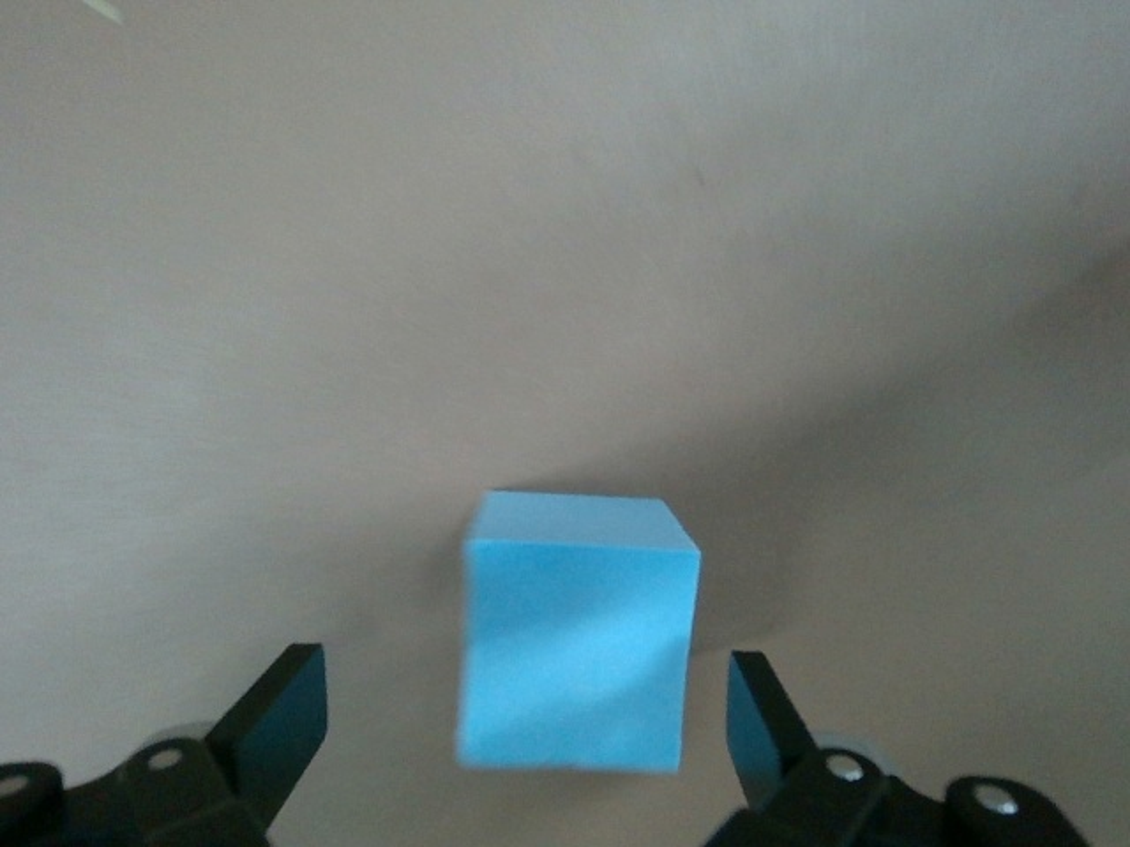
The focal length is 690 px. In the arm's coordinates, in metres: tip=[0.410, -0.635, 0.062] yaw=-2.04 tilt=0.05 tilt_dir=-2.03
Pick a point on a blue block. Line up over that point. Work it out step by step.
Blue block: pixel (576, 636)
Spot straight below the gripper: (527, 684)
Offset right in the image ~ 0.012 m
Offset up in the image ~ 0.012 m
Image right, in the arm's axes = (cos(yaw), sin(yaw)) = (cos(-2.04), sin(-2.04)) = (-0.452, -0.892)
Image up, in the arm's axes = (-sin(yaw), cos(yaw)) = (0.892, -0.452)
Move = offset right * image right + offset up * image up = 0.012 * (-0.452, -0.892) + 0.012 * (0.892, -0.452) = (0.005, -0.016) m
Target = tip + move = (0.410, -0.635) + (0.005, -0.016) = (0.415, -0.651) m
Length of the move = sqrt(0.005**2 + (-0.016)**2) = 0.017 m
Already lined up (within 0.02 m)? 0.017 < 0.02, so yes
